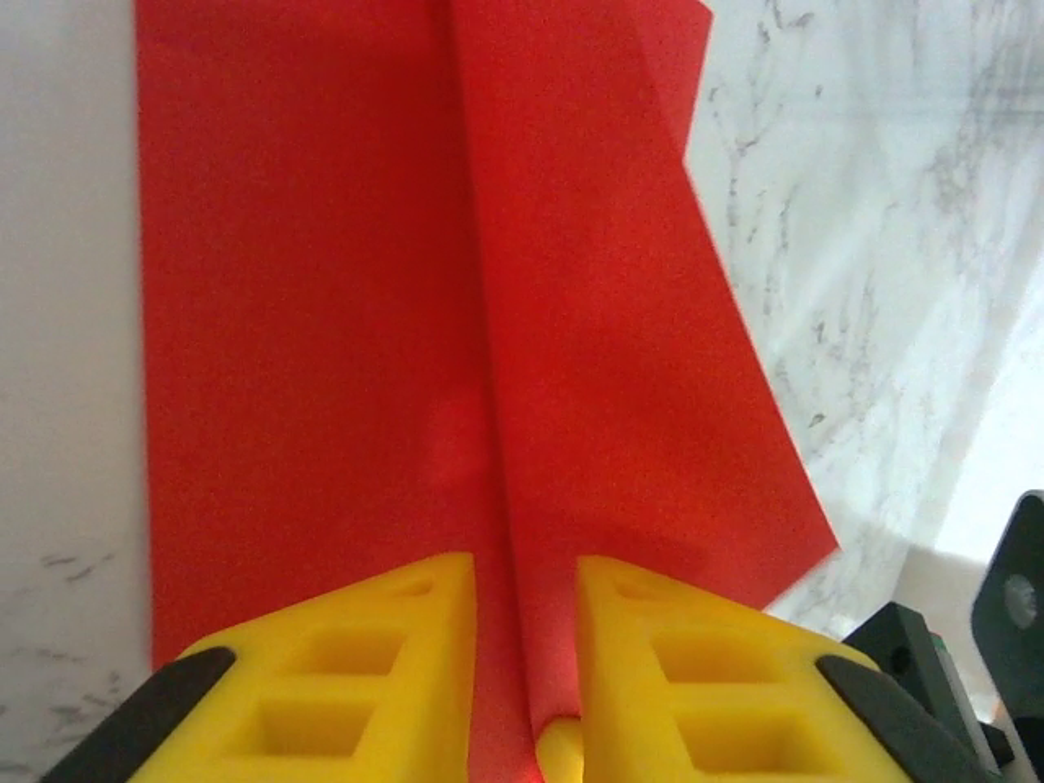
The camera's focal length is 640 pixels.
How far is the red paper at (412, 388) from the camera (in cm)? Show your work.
True size ≈ 7.9 cm
Edges: (148, 395), (764, 380)
Size in pixels = √((764 - 148)² + (395 - 380)²) = 616 px
Depth = focal length × true size / size in pixels = 640 × 7.9 / 616 = 8.2 cm
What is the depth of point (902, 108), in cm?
23.0
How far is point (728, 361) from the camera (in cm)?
9.1
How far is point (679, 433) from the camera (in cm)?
9.3
